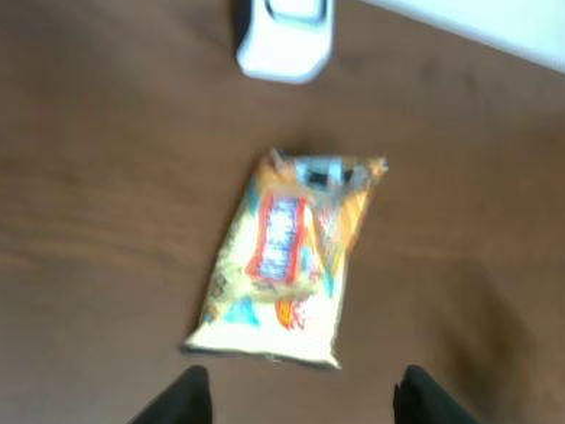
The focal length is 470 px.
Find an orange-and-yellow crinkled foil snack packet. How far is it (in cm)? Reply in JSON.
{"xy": [272, 307], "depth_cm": 41.2}
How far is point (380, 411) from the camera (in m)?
0.50
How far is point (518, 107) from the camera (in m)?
0.76
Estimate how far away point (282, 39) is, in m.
0.45
